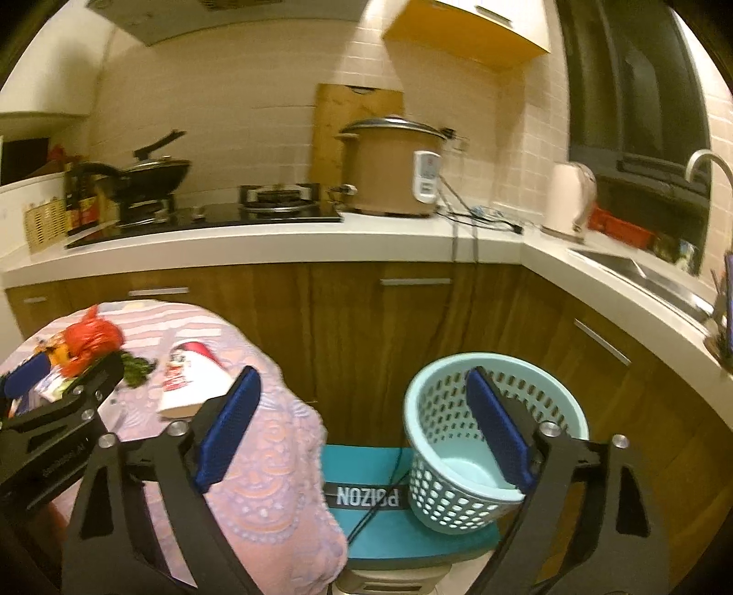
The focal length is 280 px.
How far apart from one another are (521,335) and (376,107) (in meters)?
0.872

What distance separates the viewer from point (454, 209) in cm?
85.4

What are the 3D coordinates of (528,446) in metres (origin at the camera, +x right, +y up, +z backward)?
(0.046, -0.042, -0.062)

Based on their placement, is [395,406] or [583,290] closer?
[583,290]

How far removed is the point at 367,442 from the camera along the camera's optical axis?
0.726 meters

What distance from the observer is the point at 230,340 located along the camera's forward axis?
1.140 ft

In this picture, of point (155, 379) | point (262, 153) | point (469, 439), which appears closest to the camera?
point (155, 379)

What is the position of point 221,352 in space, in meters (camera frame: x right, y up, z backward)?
(-0.185, -0.070, -0.322)

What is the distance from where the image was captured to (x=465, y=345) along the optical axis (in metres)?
0.641

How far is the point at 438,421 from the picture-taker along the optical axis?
45.9 cm

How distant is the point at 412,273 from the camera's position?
0.527 meters

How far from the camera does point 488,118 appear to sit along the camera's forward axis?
0.938m

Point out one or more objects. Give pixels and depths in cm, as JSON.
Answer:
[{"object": "basket", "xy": [462, 456], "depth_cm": 49.5}]

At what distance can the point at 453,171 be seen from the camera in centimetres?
102.3

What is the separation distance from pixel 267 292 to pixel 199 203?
675mm

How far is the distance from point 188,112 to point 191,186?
29.4 centimetres

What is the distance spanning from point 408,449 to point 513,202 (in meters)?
0.955

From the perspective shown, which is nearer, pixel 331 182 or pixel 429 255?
pixel 429 255
